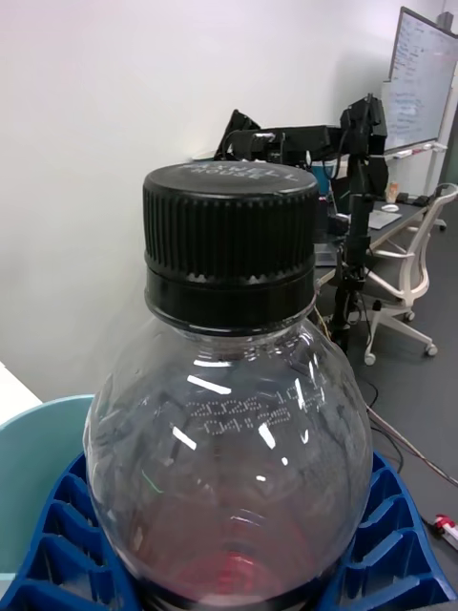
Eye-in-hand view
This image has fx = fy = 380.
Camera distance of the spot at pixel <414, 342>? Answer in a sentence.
Relative to the camera, the spot at pixel <414, 342> sits at a depth of 90.5 in.

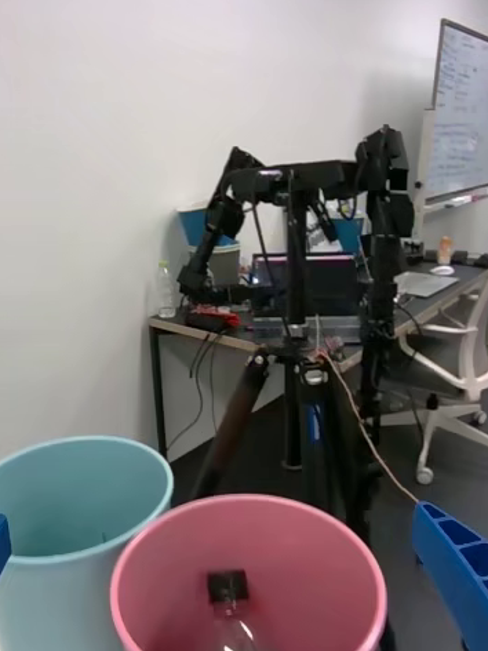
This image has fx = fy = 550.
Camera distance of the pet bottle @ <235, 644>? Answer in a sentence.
Relative to the camera, the pet bottle @ <235, 644> sits at a depth of 15.7 in.

